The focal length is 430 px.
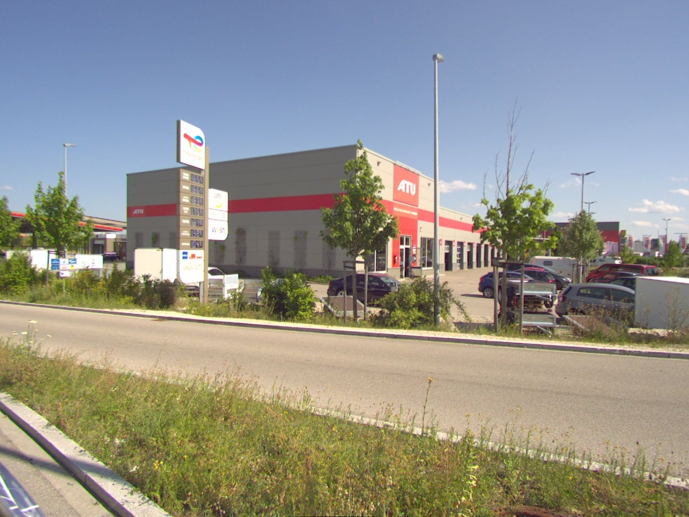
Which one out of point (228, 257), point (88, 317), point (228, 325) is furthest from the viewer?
point (228, 257)

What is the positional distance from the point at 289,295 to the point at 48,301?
1016cm

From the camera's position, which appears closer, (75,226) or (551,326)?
(551,326)

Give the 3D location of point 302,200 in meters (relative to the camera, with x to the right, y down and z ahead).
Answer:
(-2.98, -3.97, 30.43)

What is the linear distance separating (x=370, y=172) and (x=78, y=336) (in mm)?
8479

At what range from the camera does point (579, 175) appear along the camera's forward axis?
30.0 metres

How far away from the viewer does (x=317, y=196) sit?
29.9 meters

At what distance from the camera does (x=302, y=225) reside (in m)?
30.5

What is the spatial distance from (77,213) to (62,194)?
106 centimetres

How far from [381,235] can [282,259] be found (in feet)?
64.5

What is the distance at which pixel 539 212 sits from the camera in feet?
32.6

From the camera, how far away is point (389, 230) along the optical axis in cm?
1239

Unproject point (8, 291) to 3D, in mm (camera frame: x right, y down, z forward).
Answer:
(-16336, 1543, 20550)

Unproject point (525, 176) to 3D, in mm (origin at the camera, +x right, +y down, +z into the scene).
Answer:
(4384, -1927, 10526)

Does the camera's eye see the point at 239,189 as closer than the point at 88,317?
No

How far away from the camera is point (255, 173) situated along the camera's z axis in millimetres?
32576

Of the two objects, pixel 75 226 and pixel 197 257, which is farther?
pixel 75 226

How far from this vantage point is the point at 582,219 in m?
27.4

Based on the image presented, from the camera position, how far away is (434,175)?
40.3ft

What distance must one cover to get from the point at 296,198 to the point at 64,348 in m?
23.6

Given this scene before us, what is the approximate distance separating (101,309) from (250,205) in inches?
761

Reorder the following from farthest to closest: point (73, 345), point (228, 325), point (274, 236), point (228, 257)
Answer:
point (228, 257) → point (274, 236) → point (228, 325) → point (73, 345)

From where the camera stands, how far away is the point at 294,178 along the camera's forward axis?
30.8 m
